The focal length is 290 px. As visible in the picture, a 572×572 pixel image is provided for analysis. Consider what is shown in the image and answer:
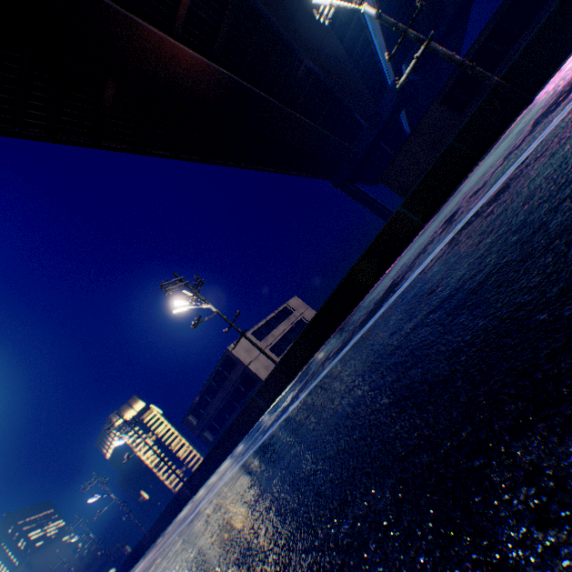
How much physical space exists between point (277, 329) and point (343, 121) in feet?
90.7

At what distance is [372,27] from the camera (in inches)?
1232

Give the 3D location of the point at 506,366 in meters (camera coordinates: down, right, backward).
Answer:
(0.36, 0.99, -1.30)

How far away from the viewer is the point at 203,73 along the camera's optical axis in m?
14.0

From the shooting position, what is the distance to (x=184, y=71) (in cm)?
1314

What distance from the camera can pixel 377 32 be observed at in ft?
104

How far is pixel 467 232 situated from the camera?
399 cm

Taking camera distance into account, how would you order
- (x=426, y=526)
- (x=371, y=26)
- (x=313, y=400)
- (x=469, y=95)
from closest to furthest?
(x=426, y=526) → (x=313, y=400) → (x=469, y=95) → (x=371, y=26)

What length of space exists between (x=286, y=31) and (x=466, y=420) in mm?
21300

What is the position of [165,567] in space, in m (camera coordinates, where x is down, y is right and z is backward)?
(6.84, -2.92, -7.05)

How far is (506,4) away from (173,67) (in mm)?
18981

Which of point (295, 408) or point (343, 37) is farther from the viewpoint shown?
point (343, 37)

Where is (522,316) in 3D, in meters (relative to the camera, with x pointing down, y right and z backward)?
(0.15, 1.20, -1.47)

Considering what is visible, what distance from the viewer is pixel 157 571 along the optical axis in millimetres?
7893

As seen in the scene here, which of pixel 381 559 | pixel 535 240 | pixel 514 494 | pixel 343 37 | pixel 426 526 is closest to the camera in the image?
pixel 514 494

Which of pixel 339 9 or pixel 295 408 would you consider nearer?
pixel 295 408

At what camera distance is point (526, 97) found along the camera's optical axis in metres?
9.35

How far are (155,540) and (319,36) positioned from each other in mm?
46530

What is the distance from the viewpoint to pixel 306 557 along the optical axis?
5.37ft

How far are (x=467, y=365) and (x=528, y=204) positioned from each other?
194 cm

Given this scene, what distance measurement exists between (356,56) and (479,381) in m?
35.3

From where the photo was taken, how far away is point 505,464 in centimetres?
96

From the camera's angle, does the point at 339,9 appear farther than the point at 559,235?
Yes
